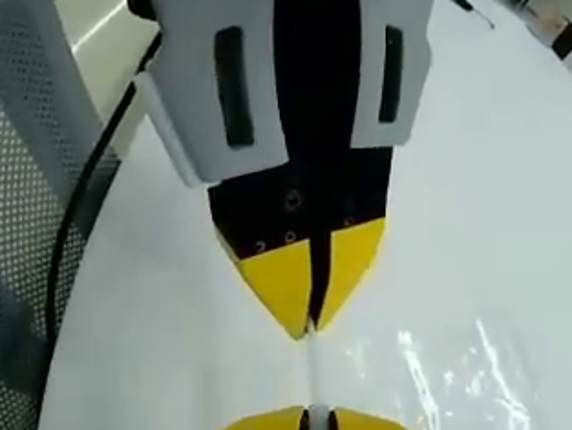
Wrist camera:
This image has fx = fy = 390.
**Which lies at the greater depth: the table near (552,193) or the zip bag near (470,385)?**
The table is further.

